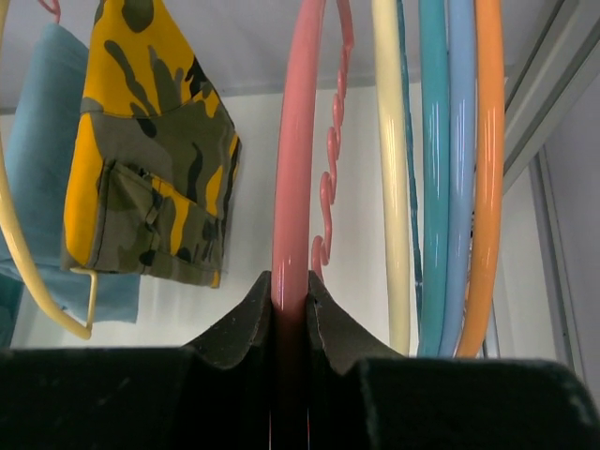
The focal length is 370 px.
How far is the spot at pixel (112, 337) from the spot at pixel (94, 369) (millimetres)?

662 millimetres

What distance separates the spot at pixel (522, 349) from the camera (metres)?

0.49 metres

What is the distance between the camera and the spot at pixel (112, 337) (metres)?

0.60 metres

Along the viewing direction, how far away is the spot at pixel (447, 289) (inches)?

7 inches

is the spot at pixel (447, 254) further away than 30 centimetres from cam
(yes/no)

no

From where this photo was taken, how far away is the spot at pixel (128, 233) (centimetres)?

32 centimetres

